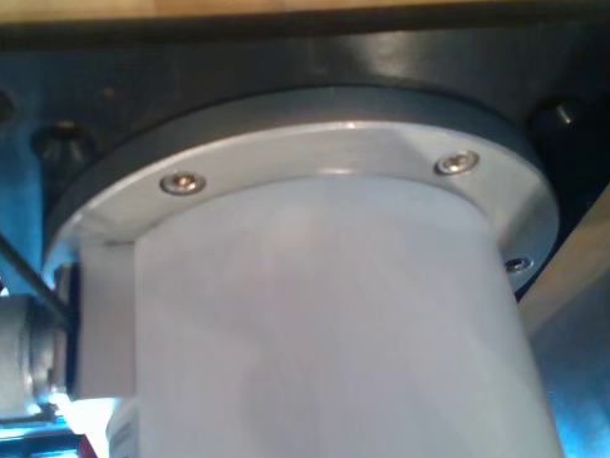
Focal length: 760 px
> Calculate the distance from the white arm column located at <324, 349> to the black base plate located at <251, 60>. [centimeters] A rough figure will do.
Just about 6 centimeters.
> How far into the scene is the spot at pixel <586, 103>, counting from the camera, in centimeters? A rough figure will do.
The spot at pixel <586, 103> sits about 16 centimeters away.
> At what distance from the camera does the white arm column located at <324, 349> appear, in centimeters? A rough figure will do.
15 centimeters, roughly.
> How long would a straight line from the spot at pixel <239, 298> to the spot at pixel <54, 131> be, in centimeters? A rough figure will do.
5 centimeters or so.
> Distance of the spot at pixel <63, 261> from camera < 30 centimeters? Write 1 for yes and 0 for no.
1
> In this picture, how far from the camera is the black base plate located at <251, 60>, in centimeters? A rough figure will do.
Approximately 13 centimeters.
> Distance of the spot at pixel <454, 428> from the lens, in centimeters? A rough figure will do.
I'd estimate 15 centimeters.
